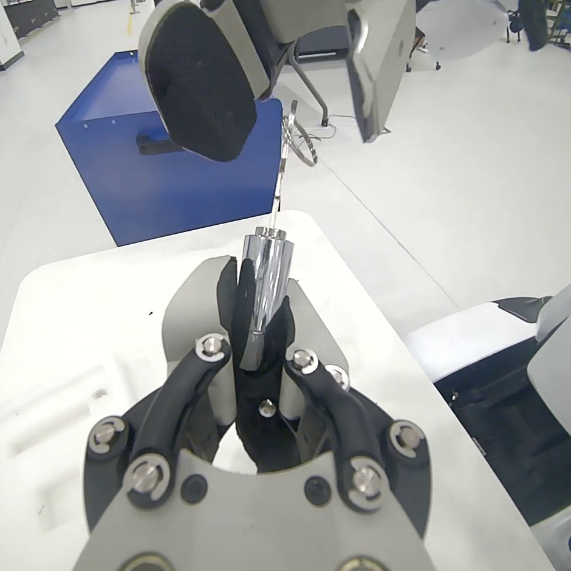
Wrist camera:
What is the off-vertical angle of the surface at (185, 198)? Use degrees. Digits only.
1
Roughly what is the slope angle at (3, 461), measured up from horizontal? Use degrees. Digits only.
4
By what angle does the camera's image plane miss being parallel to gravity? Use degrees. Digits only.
47
